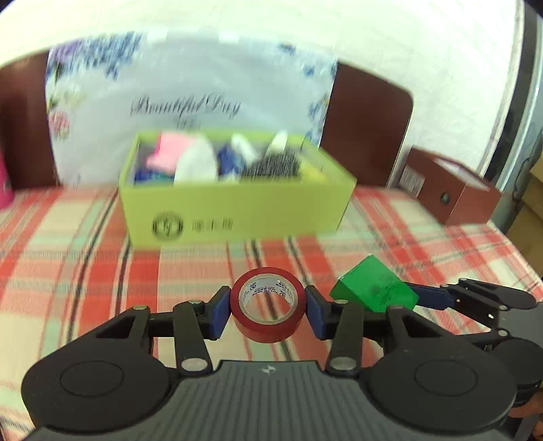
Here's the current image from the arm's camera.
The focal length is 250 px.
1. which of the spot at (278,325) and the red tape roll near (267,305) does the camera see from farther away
red tape roll near (267,305)
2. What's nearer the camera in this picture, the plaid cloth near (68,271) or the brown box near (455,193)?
plaid cloth
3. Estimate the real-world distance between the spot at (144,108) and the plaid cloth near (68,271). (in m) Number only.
0.256
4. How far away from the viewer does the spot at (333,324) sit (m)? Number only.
0.099
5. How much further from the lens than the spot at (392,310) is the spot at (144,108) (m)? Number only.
0.228
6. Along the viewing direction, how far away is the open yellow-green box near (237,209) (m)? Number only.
0.275
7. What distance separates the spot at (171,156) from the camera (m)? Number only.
0.299
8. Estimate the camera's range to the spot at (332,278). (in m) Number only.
0.292
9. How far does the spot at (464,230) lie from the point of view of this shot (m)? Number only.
0.460
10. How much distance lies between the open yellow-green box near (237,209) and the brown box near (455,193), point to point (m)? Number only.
0.440
